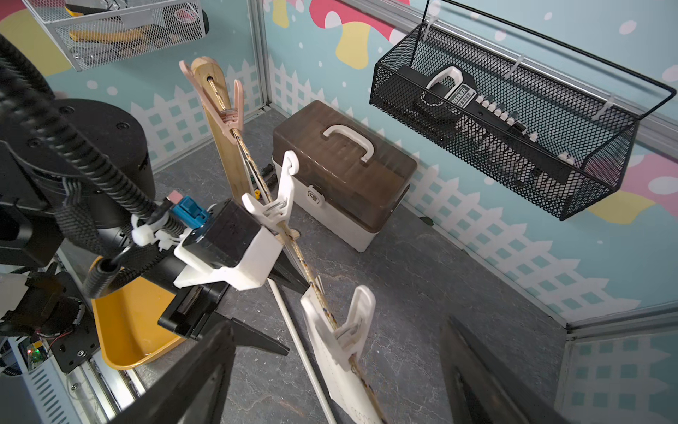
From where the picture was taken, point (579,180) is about 35 cm away.
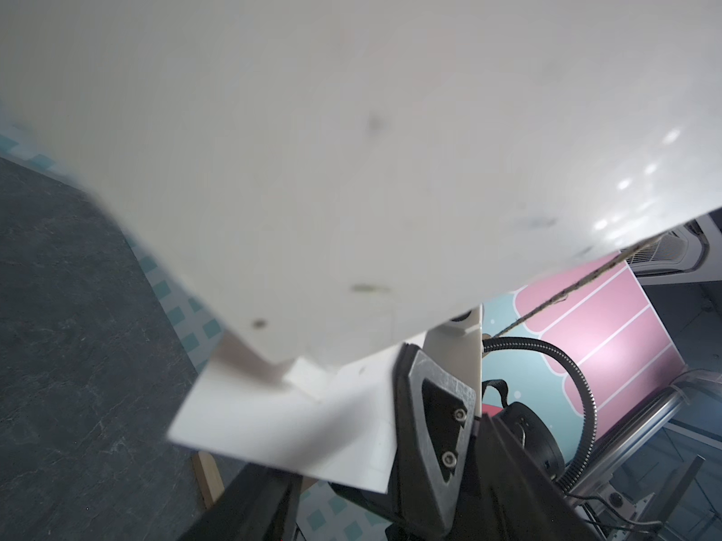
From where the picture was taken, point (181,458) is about 46 cm away.
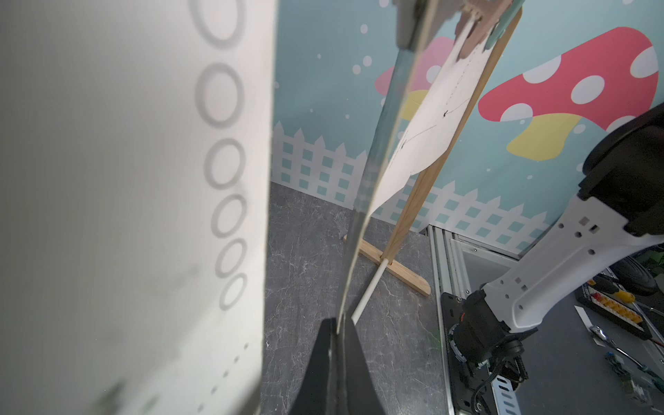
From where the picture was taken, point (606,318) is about 57 cm away.
